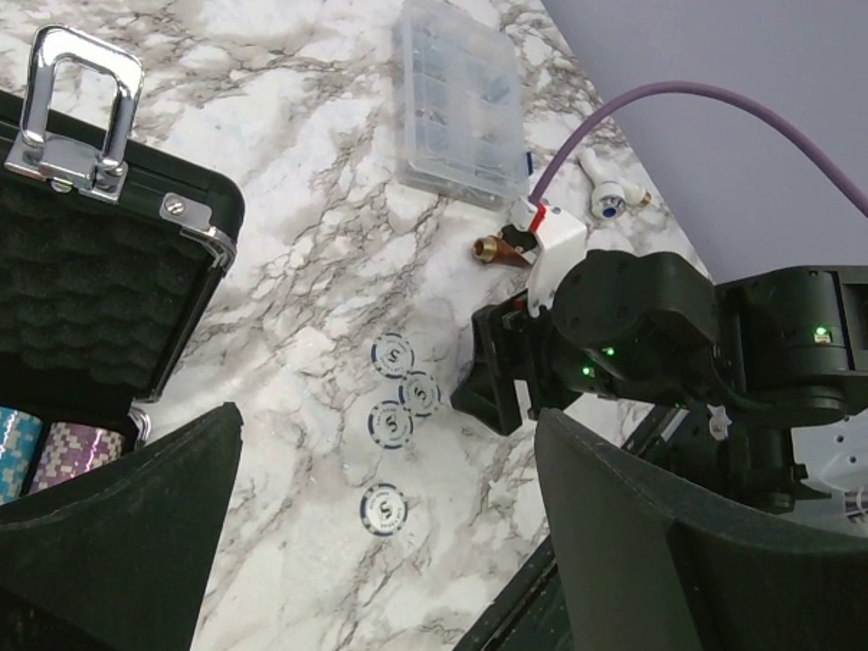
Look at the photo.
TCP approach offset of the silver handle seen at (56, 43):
2.8 inches.
